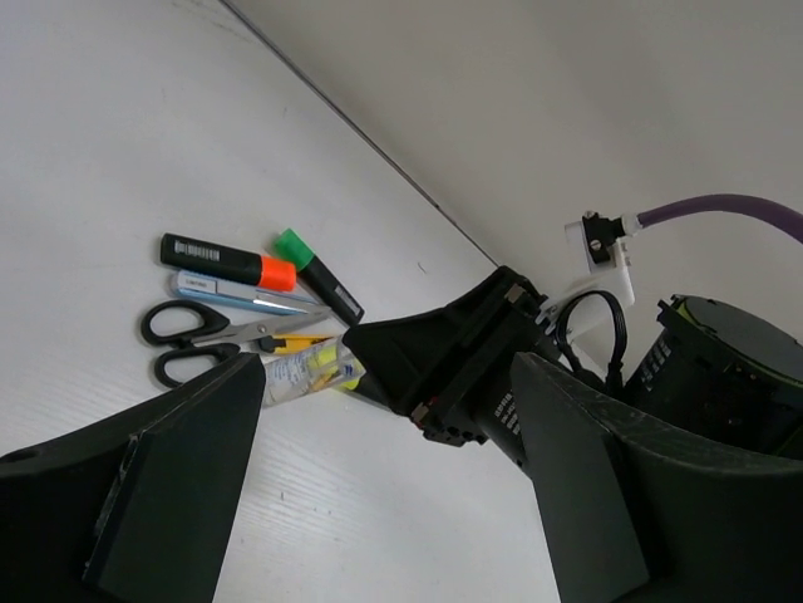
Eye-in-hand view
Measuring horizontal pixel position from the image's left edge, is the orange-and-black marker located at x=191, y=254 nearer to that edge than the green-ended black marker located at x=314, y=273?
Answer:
Yes
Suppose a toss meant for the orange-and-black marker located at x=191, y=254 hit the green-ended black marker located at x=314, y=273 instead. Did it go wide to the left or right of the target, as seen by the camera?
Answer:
Right
